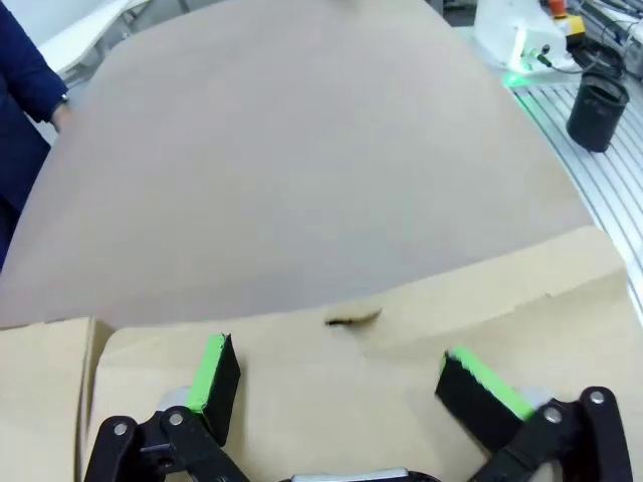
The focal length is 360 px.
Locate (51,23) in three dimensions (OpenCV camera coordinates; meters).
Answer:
(-1.633, -1.349, 1.452)

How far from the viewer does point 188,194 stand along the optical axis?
1.010 feet

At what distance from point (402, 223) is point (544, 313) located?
0.142 metres

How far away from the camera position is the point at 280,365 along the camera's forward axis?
13.9cm

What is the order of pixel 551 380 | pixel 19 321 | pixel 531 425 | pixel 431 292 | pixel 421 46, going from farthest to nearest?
pixel 421 46
pixel 19 321
pixel 431 292
pixel 551 380
pixel 531 425

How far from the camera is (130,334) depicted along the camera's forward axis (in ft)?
0.513

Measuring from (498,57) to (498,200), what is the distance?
45.0 centimetres

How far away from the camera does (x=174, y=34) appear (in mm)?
538

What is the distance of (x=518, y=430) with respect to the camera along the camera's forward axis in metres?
0.082

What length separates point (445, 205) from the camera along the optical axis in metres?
0.260

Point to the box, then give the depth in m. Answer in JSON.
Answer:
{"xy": [332, 401], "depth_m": 0.128}

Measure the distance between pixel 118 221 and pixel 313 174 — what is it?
189 mm

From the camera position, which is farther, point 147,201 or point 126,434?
point 147,201

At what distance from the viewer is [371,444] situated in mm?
117

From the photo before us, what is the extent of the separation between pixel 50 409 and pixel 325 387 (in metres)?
0.132

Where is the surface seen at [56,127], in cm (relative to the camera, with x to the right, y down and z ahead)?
(-42.4, -19.1, 45.2)

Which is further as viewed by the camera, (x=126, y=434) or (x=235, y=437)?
(x=235, y=437)

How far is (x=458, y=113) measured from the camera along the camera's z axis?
0.313 m
